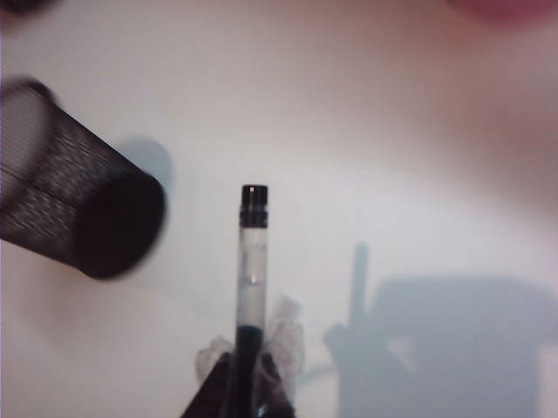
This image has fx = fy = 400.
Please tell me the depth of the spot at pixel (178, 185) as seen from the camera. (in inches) 11.3 in
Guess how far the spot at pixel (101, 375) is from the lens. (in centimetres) 25.0 cm
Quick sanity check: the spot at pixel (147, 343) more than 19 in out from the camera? No
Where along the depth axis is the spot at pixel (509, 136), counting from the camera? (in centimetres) 21.3 cm
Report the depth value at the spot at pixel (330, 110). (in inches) 10.3 in
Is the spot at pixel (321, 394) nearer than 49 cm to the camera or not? Yes
